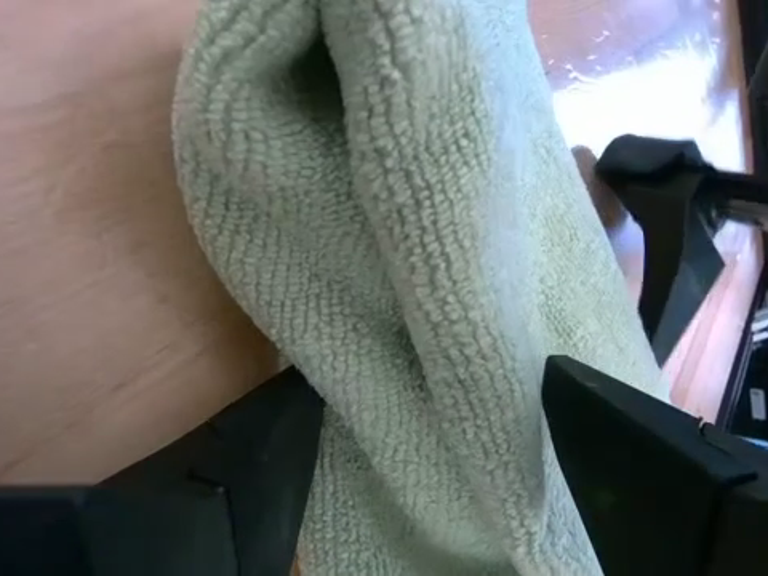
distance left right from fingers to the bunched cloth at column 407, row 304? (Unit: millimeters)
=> 5mm left
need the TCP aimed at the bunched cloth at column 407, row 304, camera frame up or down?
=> up
